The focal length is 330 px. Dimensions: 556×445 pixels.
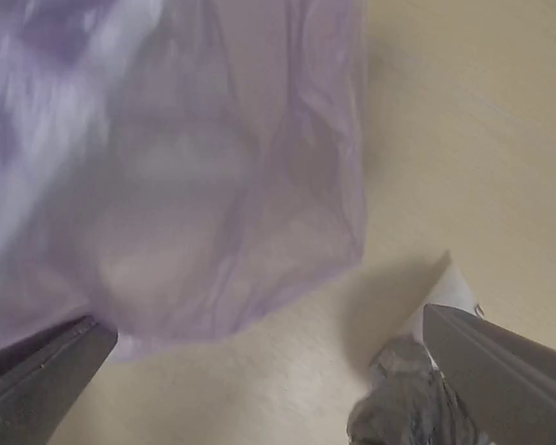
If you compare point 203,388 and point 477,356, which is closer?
point 477,356

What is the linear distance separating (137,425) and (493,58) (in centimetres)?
48.6

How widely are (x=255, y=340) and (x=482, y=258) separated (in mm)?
202

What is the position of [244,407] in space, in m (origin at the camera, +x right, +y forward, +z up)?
(-0.026, 0.275, -0.159)

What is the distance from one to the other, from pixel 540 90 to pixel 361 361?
0.308 metres

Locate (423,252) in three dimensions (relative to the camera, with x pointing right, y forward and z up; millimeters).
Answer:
(121, 272, -28)

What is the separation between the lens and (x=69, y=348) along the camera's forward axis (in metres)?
0.072

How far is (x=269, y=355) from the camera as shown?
27.6 cm

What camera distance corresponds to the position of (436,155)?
10.81 inches

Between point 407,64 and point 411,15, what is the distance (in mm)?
59

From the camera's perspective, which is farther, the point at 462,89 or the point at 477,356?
the point at 462,89

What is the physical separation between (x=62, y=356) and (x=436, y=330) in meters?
0.100

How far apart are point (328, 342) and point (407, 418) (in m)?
0.131

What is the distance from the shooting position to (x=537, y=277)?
0.860 feet

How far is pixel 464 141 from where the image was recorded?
27.3cm

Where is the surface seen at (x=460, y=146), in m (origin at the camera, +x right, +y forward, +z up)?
(0.164, 0.273, 0.062)

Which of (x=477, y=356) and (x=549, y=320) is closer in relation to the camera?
(x=477, y=356)

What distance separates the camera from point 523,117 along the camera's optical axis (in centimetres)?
26.9

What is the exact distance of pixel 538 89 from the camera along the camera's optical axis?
0.269 m

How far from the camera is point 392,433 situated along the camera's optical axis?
0.464 ft

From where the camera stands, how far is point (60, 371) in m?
0.068
